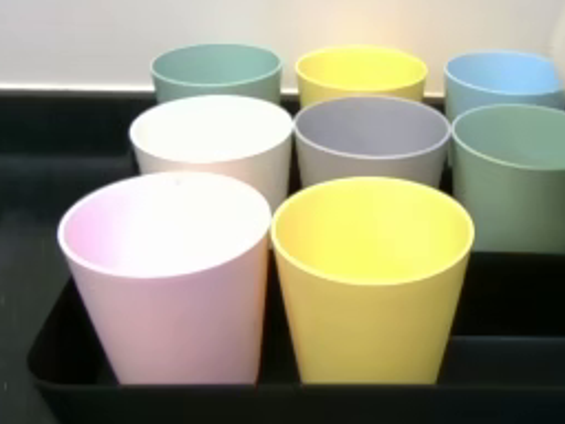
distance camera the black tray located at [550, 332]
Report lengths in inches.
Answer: Depth: 13.5 in.
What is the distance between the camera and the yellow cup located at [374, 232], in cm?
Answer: 29.7 cm.
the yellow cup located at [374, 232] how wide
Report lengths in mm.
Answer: I'd say 63 mm.
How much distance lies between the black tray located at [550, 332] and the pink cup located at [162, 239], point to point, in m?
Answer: About 0.182 m apart.
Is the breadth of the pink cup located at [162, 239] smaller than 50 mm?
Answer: No.
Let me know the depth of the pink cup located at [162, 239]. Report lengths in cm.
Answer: The depth is 28.6 cm.
